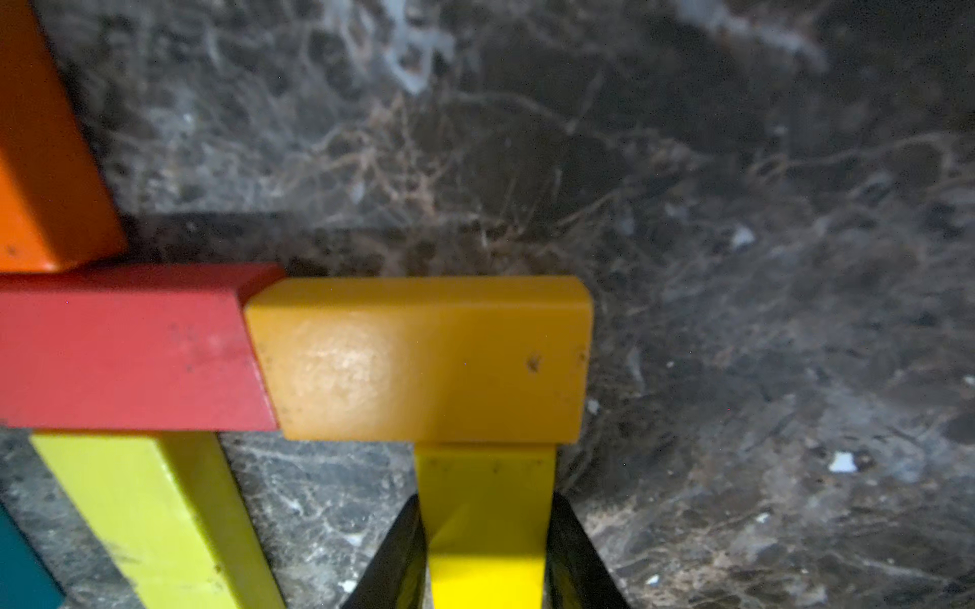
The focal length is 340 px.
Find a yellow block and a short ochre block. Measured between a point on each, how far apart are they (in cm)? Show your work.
Yellow block: pixel (150, 487), depth ≈ 8.2 cm
Short ochre block: pixel (431, 358), depth ≈ 6.4 cm
Gap in the image plane ≈ 7.7 cm
Depth gap = 8.2 − 6.4 = 1.8 cm
Distance = √(gap in the image plane² + depth gap²) = √(7.7² + 1.8²) = 7.9 cm
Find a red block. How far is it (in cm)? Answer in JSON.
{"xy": [127, 349], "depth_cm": 6.5}
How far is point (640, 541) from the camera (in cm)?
10.1
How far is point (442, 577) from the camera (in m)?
0.088
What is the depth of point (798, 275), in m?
0.068
